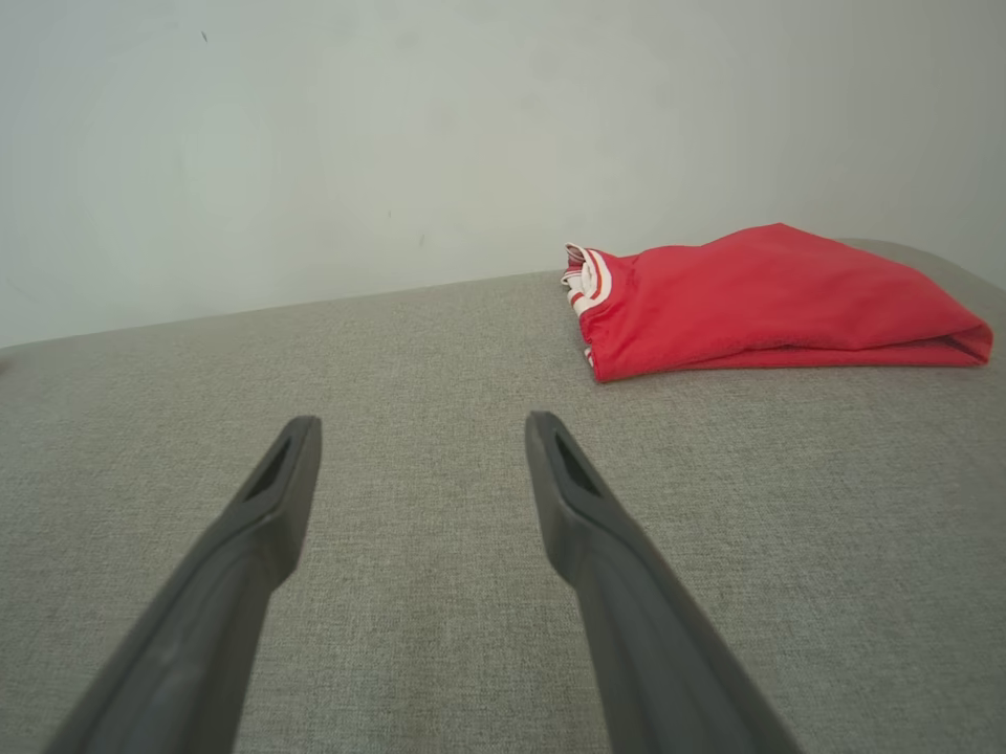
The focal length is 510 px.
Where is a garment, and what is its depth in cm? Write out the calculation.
Position in the image: (769, 296)
Opposite edges: (572, 307), (944, 292)
Size in pixels = sqrt((944 - 572)^2 + (307 - 292)^2) = 372 px
Physical size ≈ 20.0 cm
Distance = focal length * physical size / size in pixels = 510 * 20.0 / 372 = 27.4 cm
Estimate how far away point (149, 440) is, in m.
0.31
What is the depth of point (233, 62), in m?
0.51
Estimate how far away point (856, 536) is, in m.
0.19
